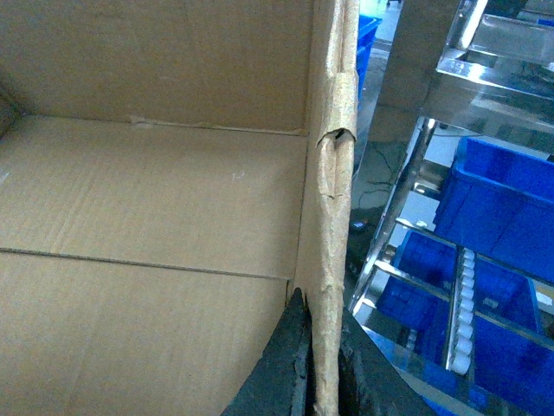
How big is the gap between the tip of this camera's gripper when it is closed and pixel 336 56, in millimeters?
75

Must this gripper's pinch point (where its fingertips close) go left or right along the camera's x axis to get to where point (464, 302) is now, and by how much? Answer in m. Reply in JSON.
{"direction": "right", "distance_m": 0.383}

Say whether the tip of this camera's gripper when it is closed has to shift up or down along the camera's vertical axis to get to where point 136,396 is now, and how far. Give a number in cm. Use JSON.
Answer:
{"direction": "down", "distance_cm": 9.3}

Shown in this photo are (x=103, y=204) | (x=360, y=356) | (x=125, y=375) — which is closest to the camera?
(x=360, y=356)

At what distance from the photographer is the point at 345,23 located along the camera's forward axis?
12.0 cm

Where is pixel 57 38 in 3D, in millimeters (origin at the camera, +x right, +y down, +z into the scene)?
(-170, -136, 260)

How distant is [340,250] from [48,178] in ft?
1.076

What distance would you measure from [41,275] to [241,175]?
0.175m

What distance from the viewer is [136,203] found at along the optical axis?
298 mm

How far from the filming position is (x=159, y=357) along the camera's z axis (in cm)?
23.5

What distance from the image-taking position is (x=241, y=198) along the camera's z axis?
300 millimetres

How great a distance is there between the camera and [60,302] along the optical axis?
254 millimetres

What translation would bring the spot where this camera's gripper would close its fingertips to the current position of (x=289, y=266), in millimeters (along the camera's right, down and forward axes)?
(-4, 15, 165)

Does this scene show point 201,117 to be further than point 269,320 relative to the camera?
Yes

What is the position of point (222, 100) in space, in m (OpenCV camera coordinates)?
(-0.053, -0.104, 0.306)

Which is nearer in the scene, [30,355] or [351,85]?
[351,85]

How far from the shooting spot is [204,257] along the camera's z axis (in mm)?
272

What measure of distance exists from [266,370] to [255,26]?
236mm

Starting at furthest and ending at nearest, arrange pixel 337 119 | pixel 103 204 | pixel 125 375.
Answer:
pixel 103 204 → pixel 125 375 → pixel 337 119

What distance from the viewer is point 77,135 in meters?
0.336

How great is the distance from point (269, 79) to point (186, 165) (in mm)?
108

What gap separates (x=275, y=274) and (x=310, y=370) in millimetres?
191

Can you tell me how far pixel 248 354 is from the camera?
0.769 ft

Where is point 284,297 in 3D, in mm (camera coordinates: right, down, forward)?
(1, 59, 255)

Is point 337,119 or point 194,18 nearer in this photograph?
point 337,119

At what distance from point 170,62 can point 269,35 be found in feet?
0.277

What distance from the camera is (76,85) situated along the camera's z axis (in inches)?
12.05
